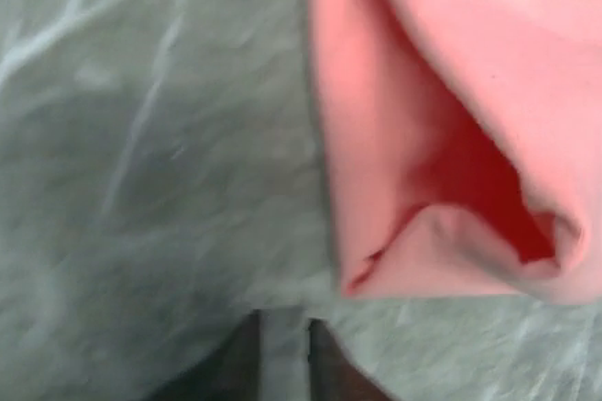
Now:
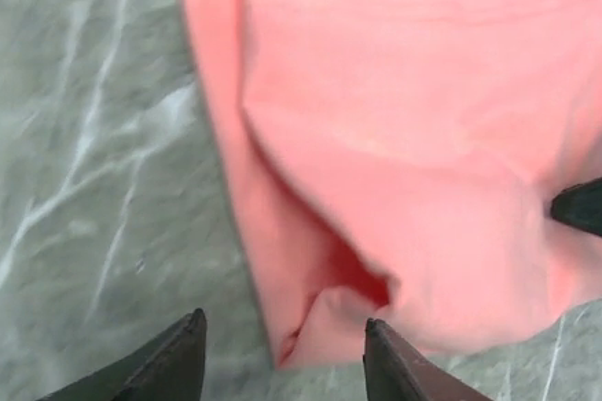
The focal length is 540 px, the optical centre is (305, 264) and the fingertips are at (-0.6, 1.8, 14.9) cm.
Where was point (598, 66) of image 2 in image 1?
out of view
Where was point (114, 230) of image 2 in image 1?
[145, 88]
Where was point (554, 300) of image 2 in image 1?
out of view
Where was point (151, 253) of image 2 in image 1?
[196, 130]
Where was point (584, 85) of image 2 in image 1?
out of view
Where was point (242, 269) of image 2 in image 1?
[316, 164]
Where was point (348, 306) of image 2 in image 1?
[468, 240]
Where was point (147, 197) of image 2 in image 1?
[196, 41]
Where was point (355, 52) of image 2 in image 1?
out of view
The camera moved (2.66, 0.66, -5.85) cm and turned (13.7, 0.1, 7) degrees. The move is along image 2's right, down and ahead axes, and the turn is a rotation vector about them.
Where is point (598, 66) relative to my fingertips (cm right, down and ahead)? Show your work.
Match in image 1: out of view, so can't triangulate
Depth by eye: about 29.9 cm
Right of the camera: about 16.4 cm
Down from the camera: about -11.1 cm
Offset = (right, down, depth) - fingertips = (16.4, -11.1, 29.9) - (-0.6, 1.8, 14.9) = (17.0, -12.9, 15.0) cm
Between the fingers? no
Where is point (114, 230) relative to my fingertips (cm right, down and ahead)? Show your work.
Match in image 1: (145, 88)
Lens distortion: small
With the camera's turn undone = (145, 88) rotated by (-13.7, -0.1, -7) degrees = (139, 242)
Shift in x = 139 - 114 = 25 px
Pixels from centre = 139 - 305 = -166 px
Depth = (focal length * move right - pixels from centre * move ahead) / shift = (540 * 2.66 - (-166) * (-5.85)) / 25 = (1436.4 - 971.1) / 25 = 465.3 / 25 = 18.6 cm
Right of the camera = (x - centre x) * depth / focal length = (114 - 305) * 18.6 / 540 = -6.6 cm
Down from the camera = (y - centre y) * depth / focal length = (230 - 264) * 18.6 / 540 = -1.2 cm
Offset = (right, down, depth) - fingertips = (-6.6, -1.2, 18.6) - (-0.6, 1.8, 14.9) = (-6.0, -3.0, 3.7) cm
Between the fingers? no
